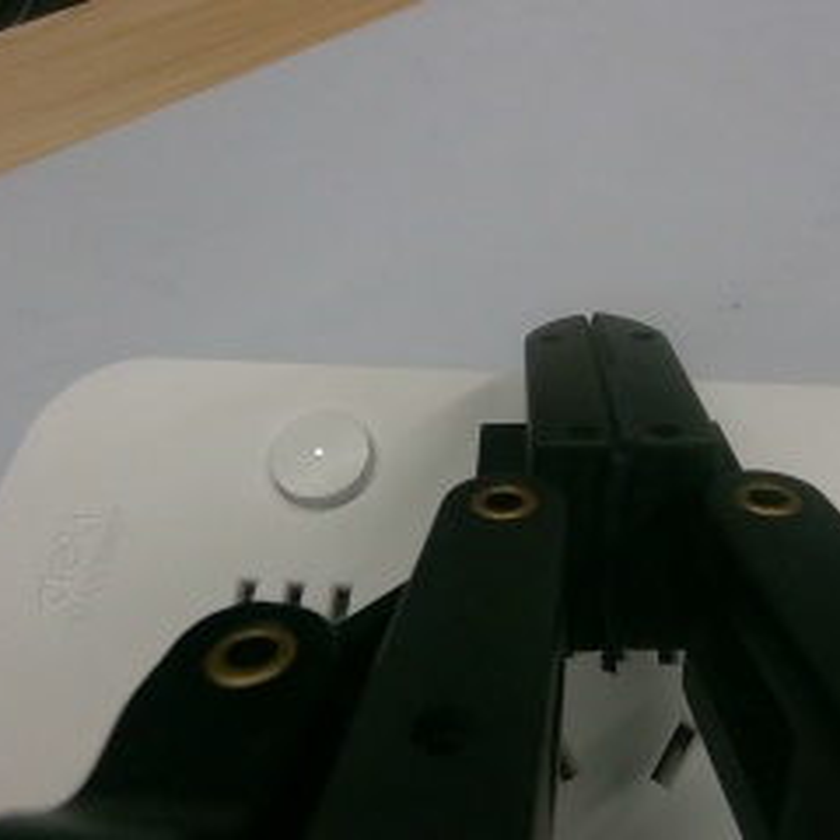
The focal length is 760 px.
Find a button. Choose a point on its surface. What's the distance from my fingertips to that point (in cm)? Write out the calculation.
Where the fingertips would meet: at (569, 387), depth ≈ 10.8 cm
Button: at (323, 456), depth ≈ 10.8 cm
Ahead = object depth − fingertip depth = 10.8 − 10.8 = 0.0 cm
Right of the fingertips ≈ -3.5 cm
Down from the fingertips ≈ 1.0 cm
Straight-line distance = √(ahead² + right² + down²) = √(0.0² + (-3.5)² + 1.0²) = 3.6 cm
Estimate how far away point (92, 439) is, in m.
0.112
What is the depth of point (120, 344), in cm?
16.1
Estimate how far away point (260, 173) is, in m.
0.188
